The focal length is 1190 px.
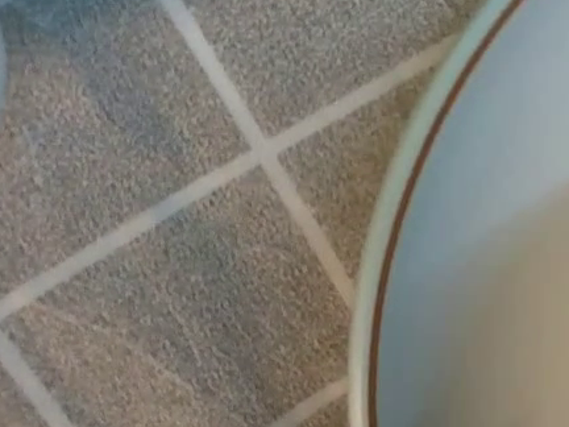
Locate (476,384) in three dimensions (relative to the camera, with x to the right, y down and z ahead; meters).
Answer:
(0.028, 0.025, 0.174)

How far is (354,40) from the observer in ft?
0.571

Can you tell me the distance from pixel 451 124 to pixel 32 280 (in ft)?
0.215

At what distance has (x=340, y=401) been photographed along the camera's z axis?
188 mm

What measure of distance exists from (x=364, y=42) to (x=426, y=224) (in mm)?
29

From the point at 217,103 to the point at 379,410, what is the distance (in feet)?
0.168

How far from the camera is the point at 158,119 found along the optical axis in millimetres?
176

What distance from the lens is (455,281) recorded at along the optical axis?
170 millimetres

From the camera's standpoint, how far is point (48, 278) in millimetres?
181

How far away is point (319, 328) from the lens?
0.185 m

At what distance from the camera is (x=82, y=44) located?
0.173 meters

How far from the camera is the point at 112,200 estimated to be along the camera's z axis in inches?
7.02

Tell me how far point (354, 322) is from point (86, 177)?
44mm

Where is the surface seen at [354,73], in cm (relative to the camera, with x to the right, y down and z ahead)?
(1.0, -2.1, 17.5)

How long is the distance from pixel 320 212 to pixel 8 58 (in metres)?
0.049

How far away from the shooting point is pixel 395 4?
0.568ft

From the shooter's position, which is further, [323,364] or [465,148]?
[323,364]

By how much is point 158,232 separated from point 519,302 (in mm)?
54

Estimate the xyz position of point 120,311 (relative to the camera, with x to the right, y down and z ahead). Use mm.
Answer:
(-24, 15, 182)
